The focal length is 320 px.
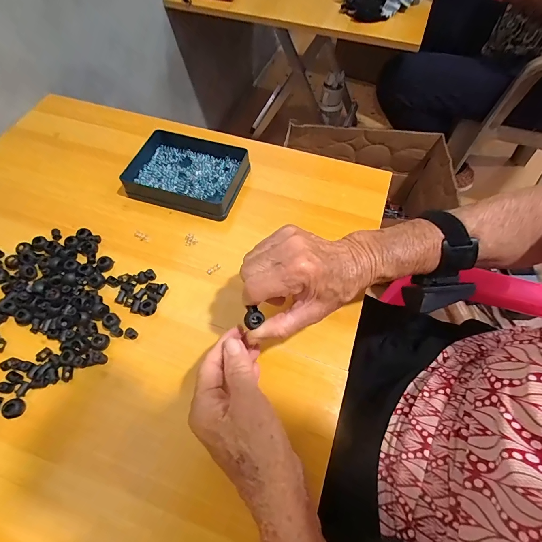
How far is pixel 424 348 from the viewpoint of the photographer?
358 mm

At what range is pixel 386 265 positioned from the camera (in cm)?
29.0

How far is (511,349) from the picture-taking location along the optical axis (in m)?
0.268

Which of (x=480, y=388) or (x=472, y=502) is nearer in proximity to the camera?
(x=472, y=502)

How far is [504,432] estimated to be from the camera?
0.738 ft

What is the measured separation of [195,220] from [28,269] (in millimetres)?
200

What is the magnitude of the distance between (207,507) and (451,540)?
0.190 m

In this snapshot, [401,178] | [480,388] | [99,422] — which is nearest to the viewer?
[480,388]

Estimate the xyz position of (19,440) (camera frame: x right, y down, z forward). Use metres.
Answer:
(-0.236, 0.159, 0.298)

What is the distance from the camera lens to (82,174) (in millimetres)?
466

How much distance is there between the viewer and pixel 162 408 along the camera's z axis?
0.308m

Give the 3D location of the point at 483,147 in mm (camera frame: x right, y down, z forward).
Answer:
(789, -458, 1186)

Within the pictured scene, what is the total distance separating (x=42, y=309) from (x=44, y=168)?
24.2 centimetres

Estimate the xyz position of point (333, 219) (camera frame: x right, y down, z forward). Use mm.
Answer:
(83, -68, 423)

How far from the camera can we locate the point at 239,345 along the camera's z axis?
26.9cm

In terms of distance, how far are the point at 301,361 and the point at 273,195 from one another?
23.1cm

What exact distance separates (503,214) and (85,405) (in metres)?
0.437

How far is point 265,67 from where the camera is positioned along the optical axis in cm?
138.8

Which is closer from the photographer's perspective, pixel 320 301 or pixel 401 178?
pixel 320 301

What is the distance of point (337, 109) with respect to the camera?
1.054 metres

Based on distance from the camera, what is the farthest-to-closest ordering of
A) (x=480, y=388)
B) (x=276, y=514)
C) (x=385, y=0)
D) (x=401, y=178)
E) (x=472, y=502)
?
1. (x=401, y=178)
2. (x=385, y=0)
3. (x=480, y=388)
4. (x=472, y=502)
5. (x=276, y=514)

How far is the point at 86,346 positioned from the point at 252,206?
257 mm

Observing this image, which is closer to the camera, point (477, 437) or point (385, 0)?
point (477, 437)
